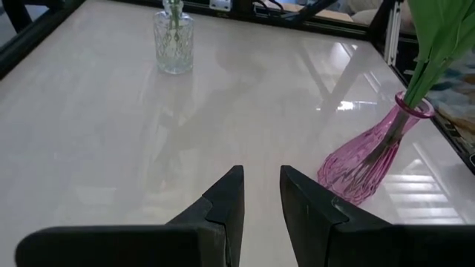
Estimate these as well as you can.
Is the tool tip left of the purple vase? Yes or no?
yes
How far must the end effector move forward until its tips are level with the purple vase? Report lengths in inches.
~5.7 inches
